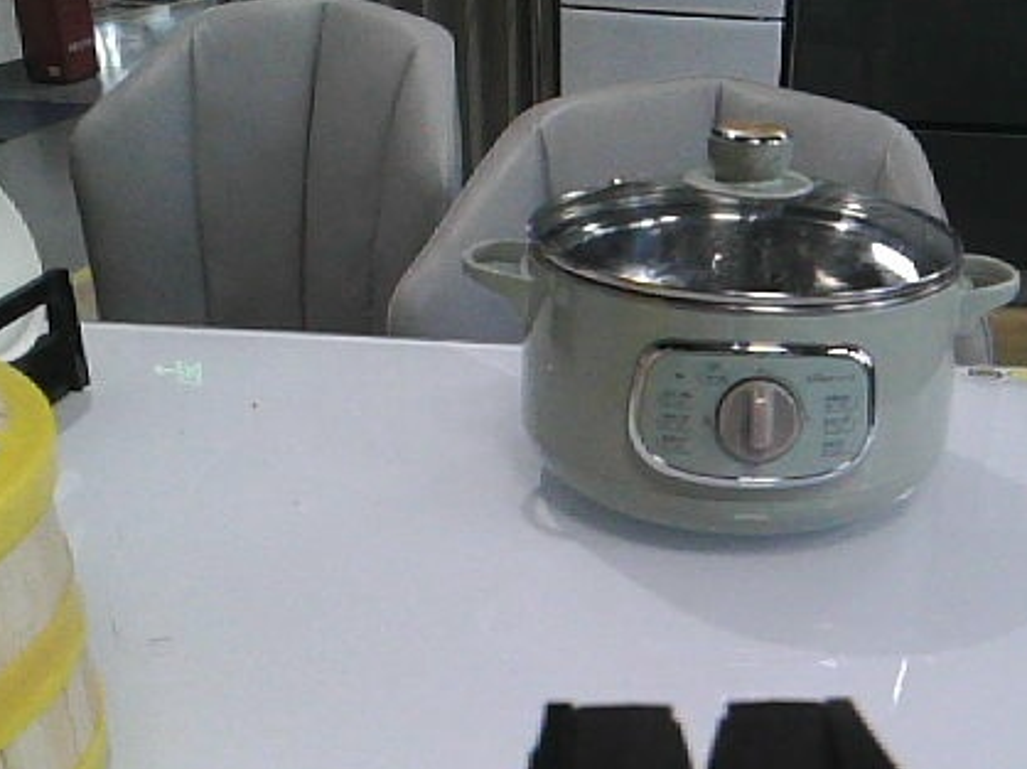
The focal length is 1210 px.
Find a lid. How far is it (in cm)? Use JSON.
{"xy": [856, 249], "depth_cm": 65.5}
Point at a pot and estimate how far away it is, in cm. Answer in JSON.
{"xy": [740, 332], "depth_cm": 56.4}
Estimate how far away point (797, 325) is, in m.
0.566
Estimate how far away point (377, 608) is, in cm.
57.2
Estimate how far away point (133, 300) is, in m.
1.484
